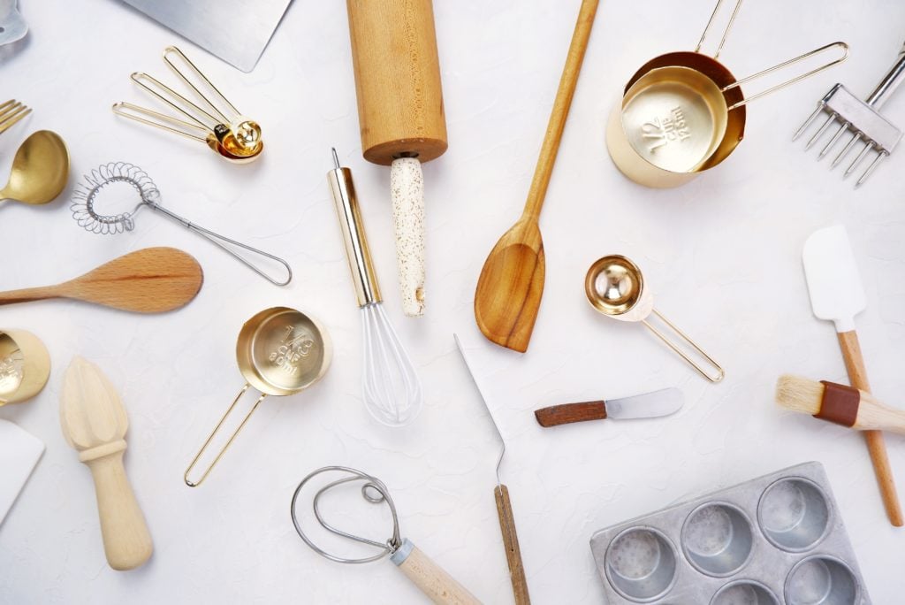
<question>In the actual world, the gold measuring cup at 273,365 is how far from the gold measuring spoon at 635,305 in meters?</question>
<answer>Roughly 0.287 metres.</answer>
<question>From the camera, how far is the surface at 262,121 in meters?</question>
<answer>Roughly 0.647 metres.</answer>
<question>Measure the spiral coil whisk at 153,202 to the surface at 741,430, straight line. In meters, please.</question>
<answer>Roughly 0.505 metres.</answer>
<question>Is it more than 1 metre from the camera to the gold measuring cup at 273,365? Write 1 for yes and 0 for no.</question>
<answer>0</answer>
<question>What distance separates the surface at 262,121 from the surface at 735,227 in meters?</question>
<answer>Roughly 0.393 metres.</answer>
